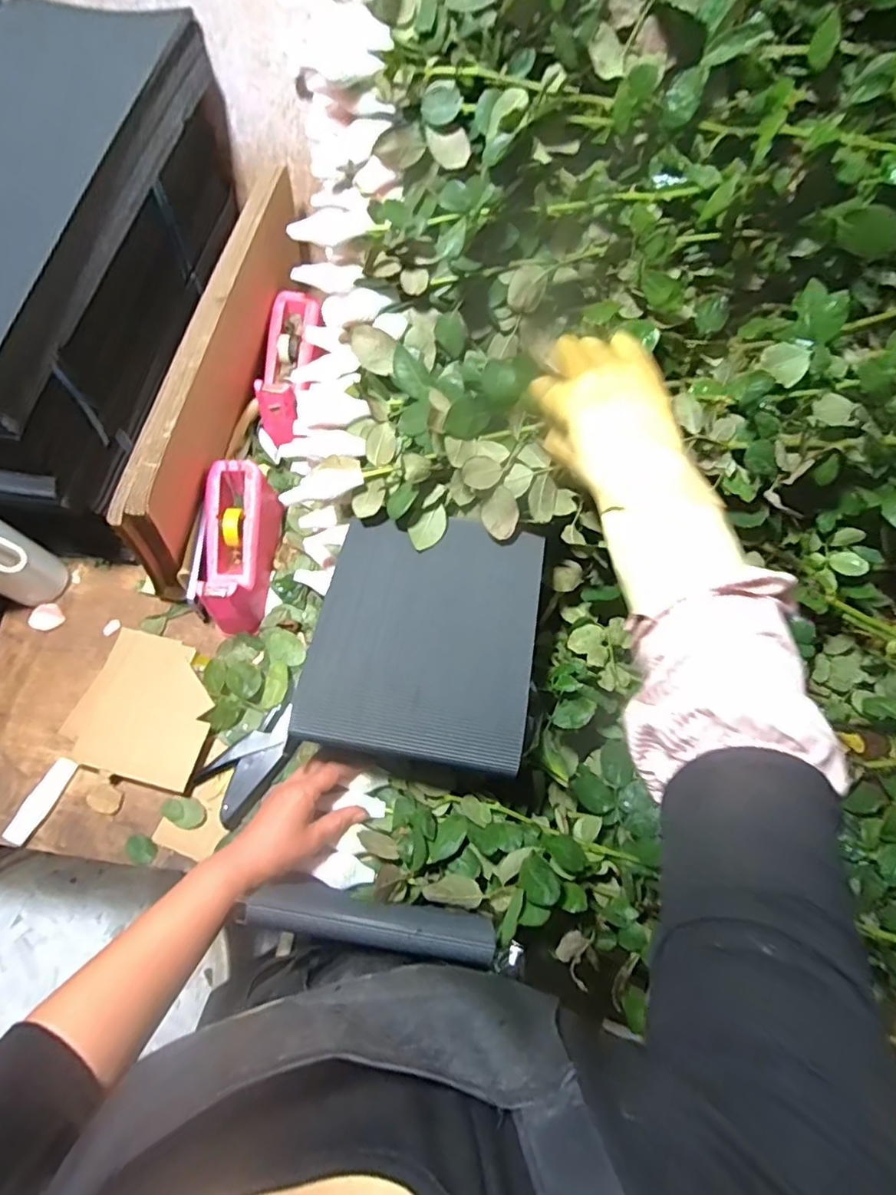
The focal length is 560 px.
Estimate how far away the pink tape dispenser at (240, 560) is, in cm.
71.2
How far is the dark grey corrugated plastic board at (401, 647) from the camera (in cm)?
55.1
